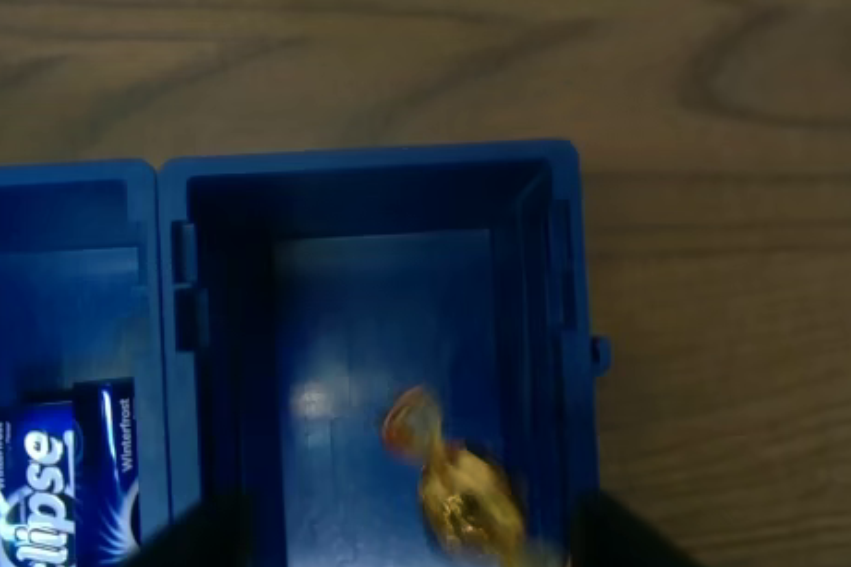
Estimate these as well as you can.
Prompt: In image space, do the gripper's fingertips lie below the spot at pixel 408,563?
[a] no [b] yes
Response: [a]

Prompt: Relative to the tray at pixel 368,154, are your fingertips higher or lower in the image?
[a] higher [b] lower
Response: [b]

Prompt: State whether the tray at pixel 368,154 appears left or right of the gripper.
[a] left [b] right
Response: [a]

